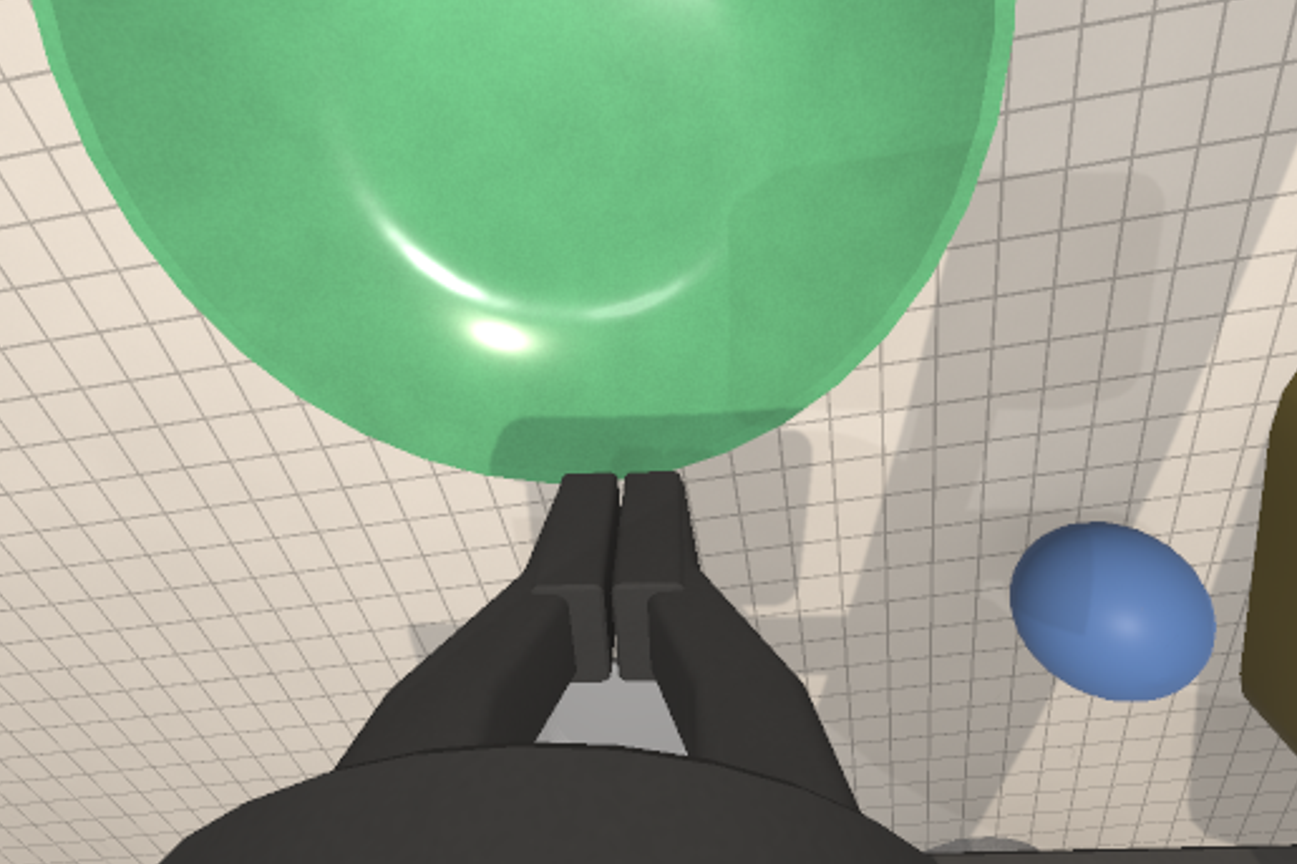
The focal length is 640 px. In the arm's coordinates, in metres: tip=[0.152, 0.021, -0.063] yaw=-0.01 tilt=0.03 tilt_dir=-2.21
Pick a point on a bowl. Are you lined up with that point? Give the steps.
Bowl: pixel (532, 89)
Where the gripper would land: (633, 444)
Offset right in the picture ≈ -0.017 m
Offset up in the picture ≈ 0.068 m
Picture right, in the arm's axes = (cos(yaw), sin(yaw)) = (cos(-0.01), sin(-0.01)) = (1.000, -0.010)
Picture up, in the arm's axes = (-sin(yaw), cos(yaw)) = (0.010, 1.000)
Move = offset right · picture right + offset up · picture up = -0.017 · (1.000, -0.010) + 0.068 · (0.010, 1.000) = (-0.016, 0.068) m
Goal = tip + move = (0.152, 0.021) + (-0.016, 0.068) = (0.136, 0.089) m
Distance to move = √((-0.016)² + 0.068²) = 0.070 m
Lined up (within 0.02 m)? 0.070 ≥ 0.02, so no
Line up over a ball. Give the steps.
Ball: pixel (1111, 610)
Where the gripper would land: (633, 444)
Offset right in the picture ≈ 0.106 m
Offset up in the picture ≈ -0.040 m
Picture right, in the arm's axes = (cos(yaw), sin(yaw)) = (cos(-0.01), sin(-0.01)) = (1.000, -0.010)
Picture up, in the arm's axes = (-sin(yaw), cos(yaw)) = (0.010, 1.000)
Move = offset right · picture right + offset up · picture up = 0.106 · (1.000, -0.010) + (-0.040) · (0.010, 1.000) = (0.106, -0.041) m
Goal = tip + move = (0.152, 0.021) + (0.106, -0.041) = (0.258, -0.020) m
Distance to move = √(0.106² + (-0.041)²) = 0.114 m
Lined up already (within 0.02 m)? 0.114 ≥ 0.02, so no
